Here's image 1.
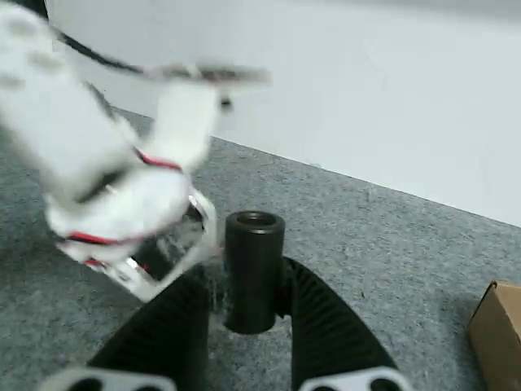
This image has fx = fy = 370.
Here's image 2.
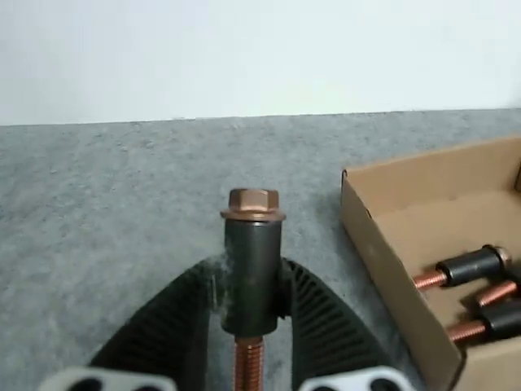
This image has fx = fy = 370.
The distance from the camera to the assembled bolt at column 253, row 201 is 0.115m.
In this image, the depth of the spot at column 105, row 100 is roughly 0.477m.
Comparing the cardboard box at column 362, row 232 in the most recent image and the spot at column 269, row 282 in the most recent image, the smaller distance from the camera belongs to the spot at column 269, row 282 in the most recent image.
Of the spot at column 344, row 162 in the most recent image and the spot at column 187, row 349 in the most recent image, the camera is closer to the spot at column 187, row 349 in the most recent image.
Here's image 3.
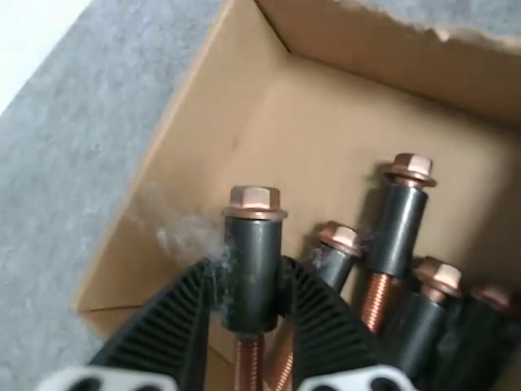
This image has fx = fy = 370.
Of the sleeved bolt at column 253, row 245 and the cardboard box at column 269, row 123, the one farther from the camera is the cardboard box.
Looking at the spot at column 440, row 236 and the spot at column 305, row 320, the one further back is the spot at column 440, row 236.
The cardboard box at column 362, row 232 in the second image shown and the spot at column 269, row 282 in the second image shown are 0.142m apart.
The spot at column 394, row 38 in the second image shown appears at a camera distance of 0.387m.
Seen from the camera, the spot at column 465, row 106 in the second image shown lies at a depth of 0.427m.
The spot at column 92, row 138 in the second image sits 0.457m from the camera.
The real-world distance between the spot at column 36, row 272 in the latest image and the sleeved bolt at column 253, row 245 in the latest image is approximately 0.201m.
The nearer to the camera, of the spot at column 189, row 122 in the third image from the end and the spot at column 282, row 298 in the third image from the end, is the spot at column 282, row 298 in the third image from the end.
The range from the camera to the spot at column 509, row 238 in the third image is 0.144m.
